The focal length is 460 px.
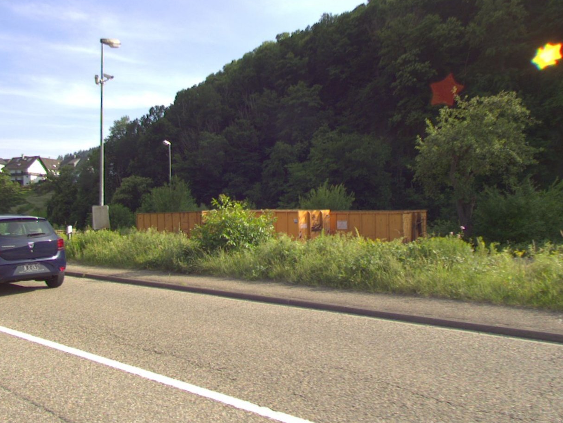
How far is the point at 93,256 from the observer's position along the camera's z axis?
8.40 meters

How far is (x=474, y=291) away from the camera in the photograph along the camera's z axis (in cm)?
724

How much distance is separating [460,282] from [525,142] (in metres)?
19.5

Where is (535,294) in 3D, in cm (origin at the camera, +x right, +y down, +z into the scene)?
(357, 114, 681)

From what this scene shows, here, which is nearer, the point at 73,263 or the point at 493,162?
the point at 73,263

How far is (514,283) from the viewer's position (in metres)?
7.27

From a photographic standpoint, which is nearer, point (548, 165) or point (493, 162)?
point (493, 162)

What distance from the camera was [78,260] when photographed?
26.6 feet

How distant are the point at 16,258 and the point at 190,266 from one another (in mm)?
3995

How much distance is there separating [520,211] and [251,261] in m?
17.4

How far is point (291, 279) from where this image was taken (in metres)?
8.91

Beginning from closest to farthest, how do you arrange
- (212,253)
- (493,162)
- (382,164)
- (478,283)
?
(478,283), (212,253), (493,162), (382,164)

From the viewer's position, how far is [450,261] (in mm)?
8284

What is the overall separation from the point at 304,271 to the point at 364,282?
1.32 m

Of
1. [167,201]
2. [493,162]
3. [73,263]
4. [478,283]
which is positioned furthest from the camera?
[167,201]

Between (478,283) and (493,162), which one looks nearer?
(478,283)

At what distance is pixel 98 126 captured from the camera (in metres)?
17.2

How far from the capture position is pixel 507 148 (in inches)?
913

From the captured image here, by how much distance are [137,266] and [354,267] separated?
6.08 m

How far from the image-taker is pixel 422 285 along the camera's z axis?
7722 mm

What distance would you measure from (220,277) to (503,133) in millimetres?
18797

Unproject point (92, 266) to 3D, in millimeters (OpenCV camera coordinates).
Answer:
(-3504, 995, 8354)

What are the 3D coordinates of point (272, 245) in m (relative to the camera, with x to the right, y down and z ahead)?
(-0.25, 0.85, 12.02)
